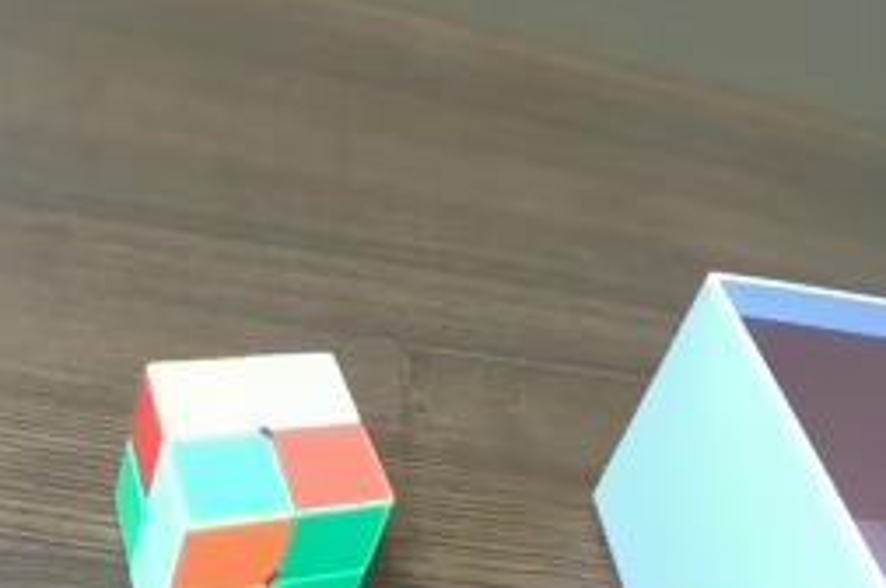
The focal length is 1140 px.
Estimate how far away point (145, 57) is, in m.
0.495
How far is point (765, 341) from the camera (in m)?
0.319
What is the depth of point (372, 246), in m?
0.429
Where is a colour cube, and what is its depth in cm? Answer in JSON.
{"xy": [253, 491], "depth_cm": 25.2}
